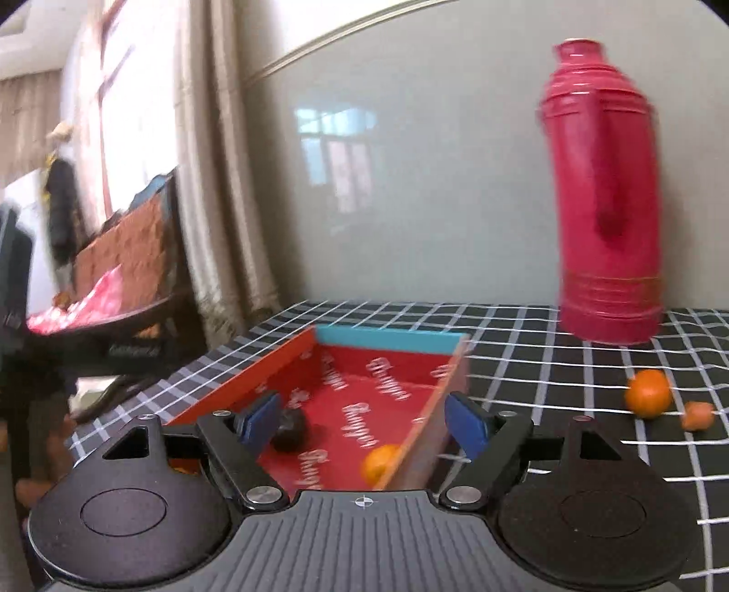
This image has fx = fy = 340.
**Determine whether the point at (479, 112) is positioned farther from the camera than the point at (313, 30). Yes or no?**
no

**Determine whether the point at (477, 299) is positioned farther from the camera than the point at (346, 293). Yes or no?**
no

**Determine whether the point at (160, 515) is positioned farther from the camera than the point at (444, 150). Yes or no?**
no

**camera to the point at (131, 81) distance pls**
112.0 cm

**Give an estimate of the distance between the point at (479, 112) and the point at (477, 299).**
30.9 cm

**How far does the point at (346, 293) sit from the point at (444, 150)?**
33.8 cm

